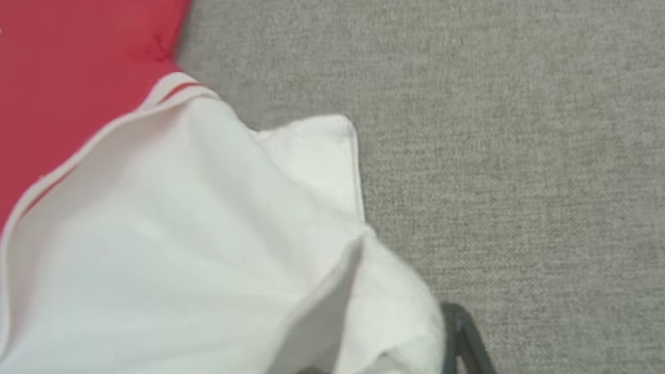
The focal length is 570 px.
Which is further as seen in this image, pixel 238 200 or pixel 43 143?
pixel 43 143

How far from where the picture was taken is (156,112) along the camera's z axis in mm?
188

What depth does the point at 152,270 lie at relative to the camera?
0.528 feet

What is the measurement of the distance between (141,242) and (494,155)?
0.10m

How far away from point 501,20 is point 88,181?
0.14m

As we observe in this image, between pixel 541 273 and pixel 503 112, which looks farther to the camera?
pixel 503 112

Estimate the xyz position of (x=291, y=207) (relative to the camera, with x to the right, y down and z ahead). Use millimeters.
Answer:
(-11, 6, 155)

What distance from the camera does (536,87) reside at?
168 millimetres

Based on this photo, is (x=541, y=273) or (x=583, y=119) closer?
(x=541, y=273)

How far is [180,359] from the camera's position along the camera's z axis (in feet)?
0.47

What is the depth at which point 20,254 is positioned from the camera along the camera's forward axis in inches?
6.78

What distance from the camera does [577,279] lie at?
0.429 feet

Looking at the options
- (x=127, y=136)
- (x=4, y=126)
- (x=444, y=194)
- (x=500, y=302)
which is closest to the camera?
(x=500, y=302)

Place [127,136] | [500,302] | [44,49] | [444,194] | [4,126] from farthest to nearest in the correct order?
[44,49]
[4,126]
[127,136]
[444,194]
[500,302]

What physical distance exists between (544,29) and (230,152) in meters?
0.10

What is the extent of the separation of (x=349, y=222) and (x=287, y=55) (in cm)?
7.7

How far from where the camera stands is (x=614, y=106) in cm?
15.8

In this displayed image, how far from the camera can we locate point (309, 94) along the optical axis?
0.19m

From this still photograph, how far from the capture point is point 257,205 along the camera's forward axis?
16.0 cm

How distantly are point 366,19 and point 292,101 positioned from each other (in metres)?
0.04

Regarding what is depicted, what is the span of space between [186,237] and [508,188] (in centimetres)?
8.9

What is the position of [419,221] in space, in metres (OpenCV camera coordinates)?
(0.023, 0.009, 0.151)

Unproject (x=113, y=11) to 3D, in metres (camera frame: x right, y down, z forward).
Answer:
(-0.080, -0.065, 0.235)
